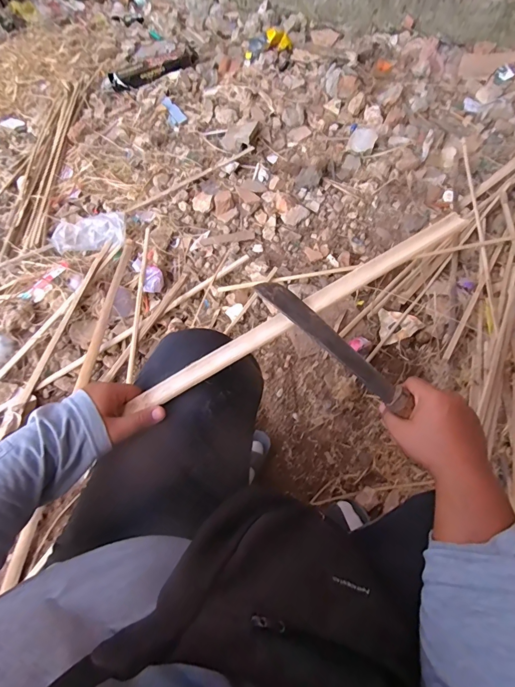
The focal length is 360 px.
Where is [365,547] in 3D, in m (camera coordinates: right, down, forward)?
(0.112, 0.212, 0.377)

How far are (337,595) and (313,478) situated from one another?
493 millimetres

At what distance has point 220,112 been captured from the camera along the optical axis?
1.414 m

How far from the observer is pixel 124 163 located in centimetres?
126.0

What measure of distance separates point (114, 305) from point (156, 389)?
0.603 m

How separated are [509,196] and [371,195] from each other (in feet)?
1.283

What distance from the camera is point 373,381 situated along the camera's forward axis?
44.5 centimetres

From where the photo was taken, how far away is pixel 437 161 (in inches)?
48.99

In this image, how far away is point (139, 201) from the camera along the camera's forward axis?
1.181 meters

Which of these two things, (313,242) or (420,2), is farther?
(420,2)

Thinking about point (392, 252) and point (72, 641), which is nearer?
point (72, 641)

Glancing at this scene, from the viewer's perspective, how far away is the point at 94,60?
1626mm

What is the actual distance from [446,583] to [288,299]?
0.317 metres

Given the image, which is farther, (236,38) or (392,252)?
(236,38)

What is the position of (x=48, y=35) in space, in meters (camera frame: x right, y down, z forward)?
(-0.971, -1.430, 1.684)

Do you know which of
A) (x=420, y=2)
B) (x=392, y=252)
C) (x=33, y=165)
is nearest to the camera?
(x=392, y=252)

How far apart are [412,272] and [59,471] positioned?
93.4 centimetres

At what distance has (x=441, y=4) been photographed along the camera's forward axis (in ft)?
4.829

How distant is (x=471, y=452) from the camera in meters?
0.375

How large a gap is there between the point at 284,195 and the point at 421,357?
64.4cm

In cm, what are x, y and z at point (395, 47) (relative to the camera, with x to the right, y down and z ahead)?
(59.0, -126.7, 155.3)

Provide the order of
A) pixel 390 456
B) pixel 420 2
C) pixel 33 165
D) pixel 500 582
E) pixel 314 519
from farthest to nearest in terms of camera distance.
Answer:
1. pixel 420 2
2. pixel 33 165
3. pixel 390 456
4. pixel 314 519
5. pixel 500 582

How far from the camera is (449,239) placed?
1.030 metres
